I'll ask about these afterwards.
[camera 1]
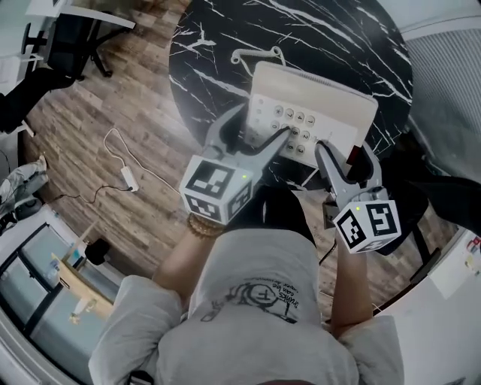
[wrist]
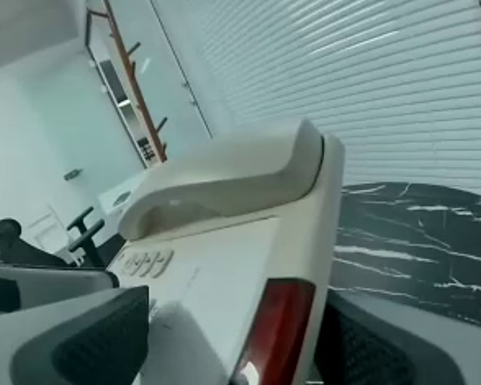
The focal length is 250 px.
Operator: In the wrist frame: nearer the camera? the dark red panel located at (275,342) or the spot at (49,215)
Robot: The dark red panel located at (275,342)
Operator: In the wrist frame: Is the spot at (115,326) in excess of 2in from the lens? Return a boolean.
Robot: True
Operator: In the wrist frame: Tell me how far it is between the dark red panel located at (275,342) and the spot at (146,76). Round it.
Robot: About 66in
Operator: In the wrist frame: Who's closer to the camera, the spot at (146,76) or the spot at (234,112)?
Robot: The spot at (234,112)
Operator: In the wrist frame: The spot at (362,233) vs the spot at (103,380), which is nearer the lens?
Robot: The spot at (103,380)
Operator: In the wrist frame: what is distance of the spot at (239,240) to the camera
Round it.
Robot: About 4in
